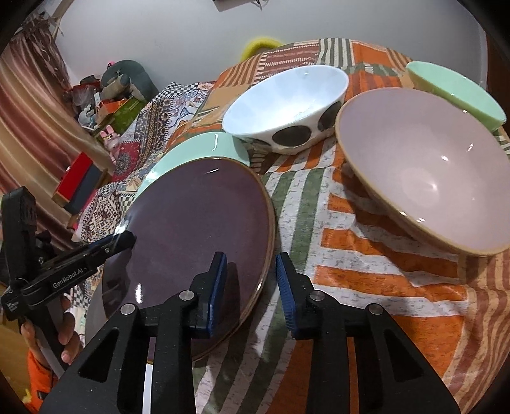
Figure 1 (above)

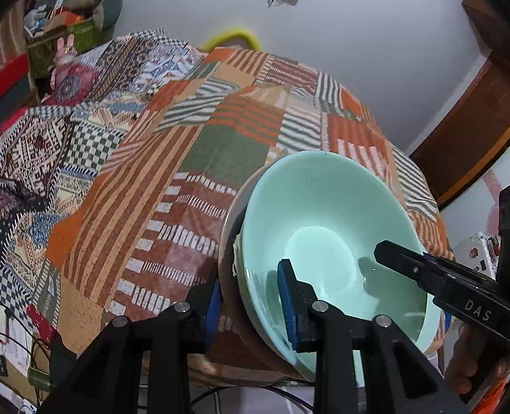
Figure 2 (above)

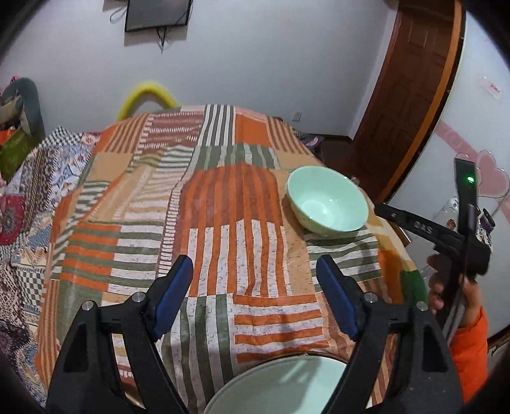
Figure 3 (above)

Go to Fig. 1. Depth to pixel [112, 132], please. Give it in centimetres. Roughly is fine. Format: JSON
{"value_cm": 73}
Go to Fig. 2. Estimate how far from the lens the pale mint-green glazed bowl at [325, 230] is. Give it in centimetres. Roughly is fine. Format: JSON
{"value_cm": 16}
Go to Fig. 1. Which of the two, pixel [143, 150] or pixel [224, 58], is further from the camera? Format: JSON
{"value": "pixel [224, 58]"}
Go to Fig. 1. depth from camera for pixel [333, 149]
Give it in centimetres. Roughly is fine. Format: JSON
{"value_cm": 16}
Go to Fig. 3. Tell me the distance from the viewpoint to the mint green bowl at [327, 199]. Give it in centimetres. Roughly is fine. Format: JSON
{"value_cm": 35}
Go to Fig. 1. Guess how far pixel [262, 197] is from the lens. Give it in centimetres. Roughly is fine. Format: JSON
{"value_cm": 14}
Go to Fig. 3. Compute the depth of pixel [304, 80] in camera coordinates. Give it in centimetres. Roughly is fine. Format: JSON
{"value_cm": 139}
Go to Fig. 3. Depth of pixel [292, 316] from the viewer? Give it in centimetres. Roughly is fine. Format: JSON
{"value_cm": 21}
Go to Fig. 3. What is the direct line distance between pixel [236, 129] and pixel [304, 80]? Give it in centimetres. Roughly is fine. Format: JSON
{"value_cm": 126}
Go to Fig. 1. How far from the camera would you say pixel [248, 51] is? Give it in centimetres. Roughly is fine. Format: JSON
{"value_cm": 101}
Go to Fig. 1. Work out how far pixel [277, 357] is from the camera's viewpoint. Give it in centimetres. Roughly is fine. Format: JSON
{"value_cm": 10}
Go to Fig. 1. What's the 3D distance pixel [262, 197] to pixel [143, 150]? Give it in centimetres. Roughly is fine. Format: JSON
{"value_cm": 80}
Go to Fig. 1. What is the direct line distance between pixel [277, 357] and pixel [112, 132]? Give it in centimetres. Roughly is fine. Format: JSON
{"value_cm": 104}
